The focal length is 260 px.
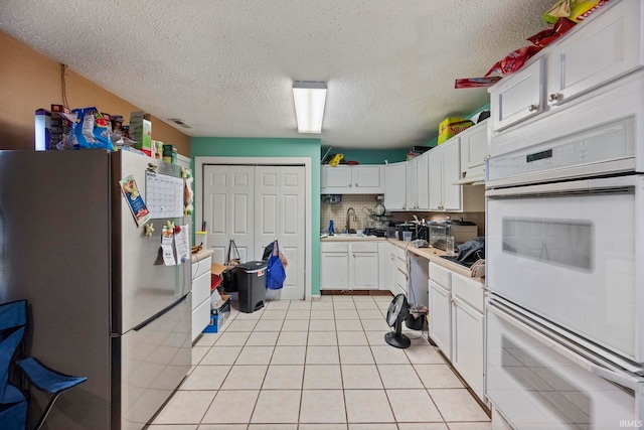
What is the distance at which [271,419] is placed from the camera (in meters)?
1.59

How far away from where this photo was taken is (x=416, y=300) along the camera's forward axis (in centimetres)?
306

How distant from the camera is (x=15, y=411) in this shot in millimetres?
1175

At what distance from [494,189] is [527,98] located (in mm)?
475

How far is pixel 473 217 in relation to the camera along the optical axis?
9.11ft

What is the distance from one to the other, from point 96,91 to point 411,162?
11.7 ft

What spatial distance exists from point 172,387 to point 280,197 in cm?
251

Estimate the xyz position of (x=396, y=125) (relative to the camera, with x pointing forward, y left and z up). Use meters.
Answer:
(3.12, -0.91, 1.09)

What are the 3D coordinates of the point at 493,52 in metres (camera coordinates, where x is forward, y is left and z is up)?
(1.68, -1.13, 1.06)

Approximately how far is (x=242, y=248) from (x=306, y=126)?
6.49ft

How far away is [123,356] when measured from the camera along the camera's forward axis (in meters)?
1.31

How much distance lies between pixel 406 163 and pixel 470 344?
2752 millimetres

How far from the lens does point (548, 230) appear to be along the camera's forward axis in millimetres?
1100

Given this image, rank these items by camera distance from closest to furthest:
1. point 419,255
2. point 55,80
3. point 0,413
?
point 0,413, point 55,80, point 419,255

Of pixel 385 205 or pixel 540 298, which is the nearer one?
pixel 540 298

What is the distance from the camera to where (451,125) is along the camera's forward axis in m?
2.68

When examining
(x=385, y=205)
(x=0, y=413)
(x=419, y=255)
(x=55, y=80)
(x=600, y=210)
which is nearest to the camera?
(x=600, y=210)

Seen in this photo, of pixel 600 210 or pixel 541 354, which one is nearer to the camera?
pixel 600 210

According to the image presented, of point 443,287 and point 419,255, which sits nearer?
point 443,287

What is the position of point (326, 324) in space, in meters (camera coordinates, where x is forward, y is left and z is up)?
(2.94, -0.05, -1.26)

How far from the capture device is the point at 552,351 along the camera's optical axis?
1065mm

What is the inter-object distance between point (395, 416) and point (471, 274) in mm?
1026

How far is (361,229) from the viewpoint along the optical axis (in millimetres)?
4535
